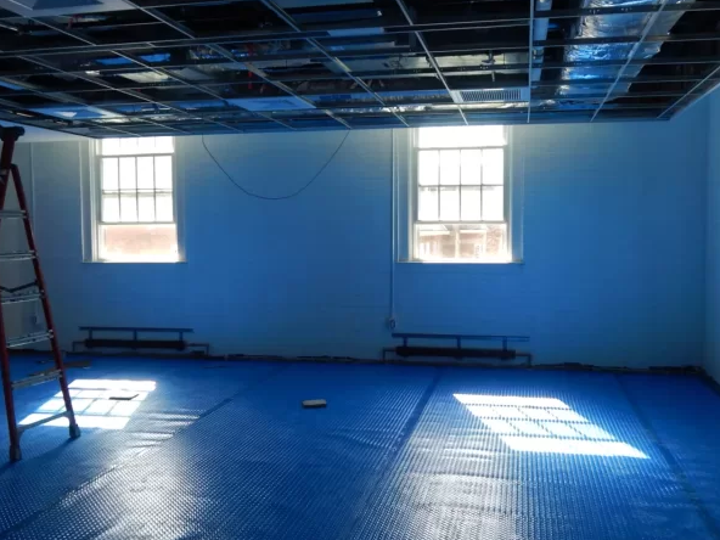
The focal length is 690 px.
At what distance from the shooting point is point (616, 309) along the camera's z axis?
7.48m

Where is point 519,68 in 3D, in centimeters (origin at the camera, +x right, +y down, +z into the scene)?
(110, -138, 469)

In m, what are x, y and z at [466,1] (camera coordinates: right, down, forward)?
(0.57, -1.43, 3.66)

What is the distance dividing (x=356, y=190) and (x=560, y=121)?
2510 millimetres

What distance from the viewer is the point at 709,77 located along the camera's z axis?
480 centimetres

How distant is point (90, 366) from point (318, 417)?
11.7 ft

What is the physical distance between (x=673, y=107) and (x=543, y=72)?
1709 millimetres

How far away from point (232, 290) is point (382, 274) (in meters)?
1.89

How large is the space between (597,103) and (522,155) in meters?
1.76

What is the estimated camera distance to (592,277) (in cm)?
751

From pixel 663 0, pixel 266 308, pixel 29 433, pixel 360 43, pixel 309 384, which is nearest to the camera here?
pixel 663 0

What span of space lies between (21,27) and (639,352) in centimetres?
650

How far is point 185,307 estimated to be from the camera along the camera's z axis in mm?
8634

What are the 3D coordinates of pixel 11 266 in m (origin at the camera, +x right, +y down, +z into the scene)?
(-4.60, -0.04, 9.12)

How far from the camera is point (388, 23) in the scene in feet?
12.0

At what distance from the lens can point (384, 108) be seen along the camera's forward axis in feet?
19.6

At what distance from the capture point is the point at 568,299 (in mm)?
7578

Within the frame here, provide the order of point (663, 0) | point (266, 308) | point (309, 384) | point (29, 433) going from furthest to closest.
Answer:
point (266, 308) > point (309, 384) > point (29, 433) > point (663, 0)

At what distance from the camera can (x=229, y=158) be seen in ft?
27.6

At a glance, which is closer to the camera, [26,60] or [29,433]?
[26,60]

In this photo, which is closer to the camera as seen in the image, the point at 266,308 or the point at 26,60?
the point at 26,60

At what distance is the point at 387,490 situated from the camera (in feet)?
13.8

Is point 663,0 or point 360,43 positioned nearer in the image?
point 663,0
